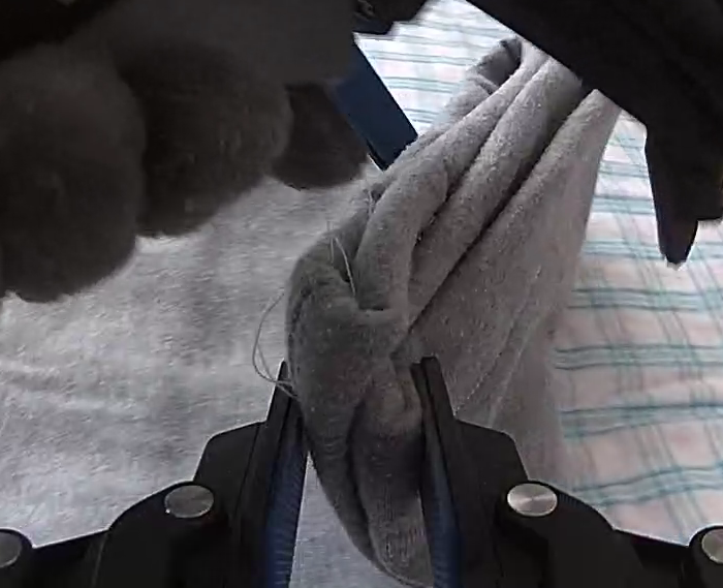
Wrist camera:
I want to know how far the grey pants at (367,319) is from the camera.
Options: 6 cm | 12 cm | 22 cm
12 cm

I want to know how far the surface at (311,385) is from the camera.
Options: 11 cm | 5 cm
11 cm

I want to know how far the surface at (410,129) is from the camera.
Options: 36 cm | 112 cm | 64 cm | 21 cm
21 cm

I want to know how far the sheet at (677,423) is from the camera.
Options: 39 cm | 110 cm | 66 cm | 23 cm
23 cm

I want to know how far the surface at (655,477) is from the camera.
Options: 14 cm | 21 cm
21 cm

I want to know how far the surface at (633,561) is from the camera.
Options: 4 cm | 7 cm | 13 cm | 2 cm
7 cm

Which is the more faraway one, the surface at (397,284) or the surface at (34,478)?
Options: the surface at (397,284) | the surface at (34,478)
the surface at (34,478)

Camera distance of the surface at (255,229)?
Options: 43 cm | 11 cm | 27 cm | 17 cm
27 cm

